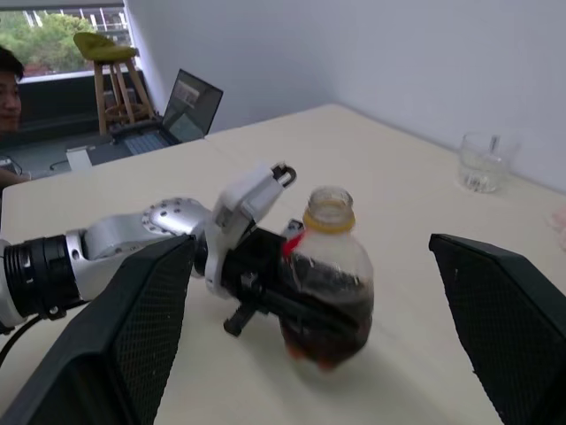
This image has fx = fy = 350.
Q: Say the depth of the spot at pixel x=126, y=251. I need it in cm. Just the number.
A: 27.6
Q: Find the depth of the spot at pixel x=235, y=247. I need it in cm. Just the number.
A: 27.0
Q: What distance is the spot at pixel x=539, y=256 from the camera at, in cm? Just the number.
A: 45.2
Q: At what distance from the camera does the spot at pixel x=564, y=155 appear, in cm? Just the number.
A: 56.5
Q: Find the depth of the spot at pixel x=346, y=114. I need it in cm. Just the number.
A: 90.5
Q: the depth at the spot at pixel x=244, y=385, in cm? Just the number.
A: 31.0
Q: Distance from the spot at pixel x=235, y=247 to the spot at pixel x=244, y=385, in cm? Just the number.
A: 13.5
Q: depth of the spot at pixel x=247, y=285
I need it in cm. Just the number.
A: 26.1
